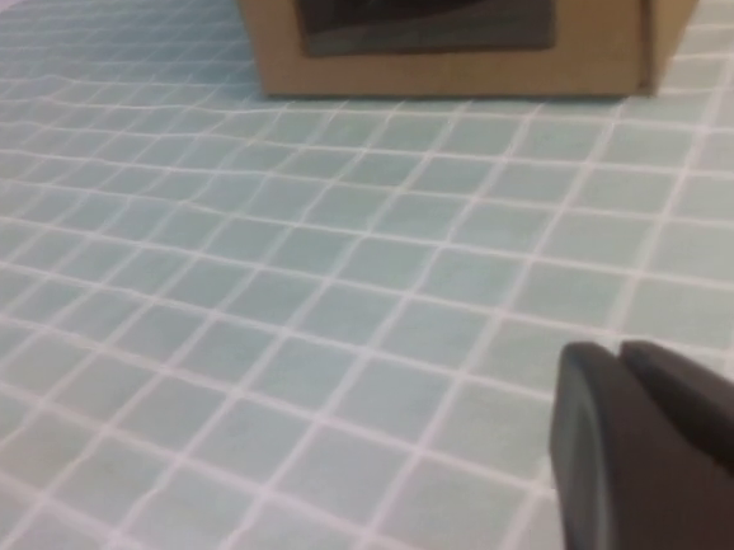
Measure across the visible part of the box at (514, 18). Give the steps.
Actual size ≈ 28.8 cm
Edges: (244, 18), (687, 18)
Apparent size = 687 - 244 = 443 px
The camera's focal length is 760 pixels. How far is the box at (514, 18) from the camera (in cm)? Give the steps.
Depth = focal length * actual size / apparent size = 760 * 28.8 / 443 = 49.4 cm
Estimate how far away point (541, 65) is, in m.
0.452
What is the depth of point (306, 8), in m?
0.517
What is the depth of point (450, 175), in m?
0.439
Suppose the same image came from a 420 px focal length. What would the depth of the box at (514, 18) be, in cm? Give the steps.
Depth = focal length * actual size / apparent size = 420 * 28.8 / 443 = 27.3 cm
